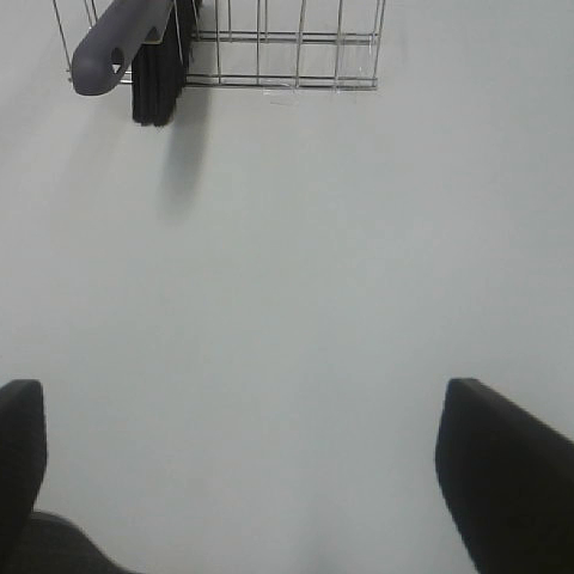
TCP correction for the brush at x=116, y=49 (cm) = left 8; up 6
